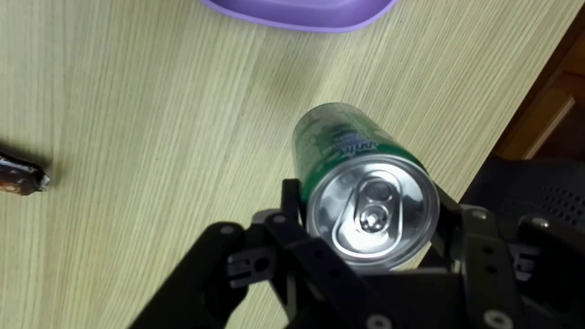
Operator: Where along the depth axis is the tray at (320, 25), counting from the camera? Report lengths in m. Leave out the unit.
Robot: 0.256
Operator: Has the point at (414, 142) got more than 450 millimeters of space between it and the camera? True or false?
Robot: False
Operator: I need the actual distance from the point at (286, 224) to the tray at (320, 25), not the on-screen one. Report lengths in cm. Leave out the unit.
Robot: 18.8
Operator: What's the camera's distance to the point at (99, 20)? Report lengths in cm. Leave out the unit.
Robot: 24.2
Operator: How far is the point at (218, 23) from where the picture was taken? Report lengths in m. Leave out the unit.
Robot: 0.259
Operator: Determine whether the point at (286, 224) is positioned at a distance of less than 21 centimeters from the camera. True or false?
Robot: True
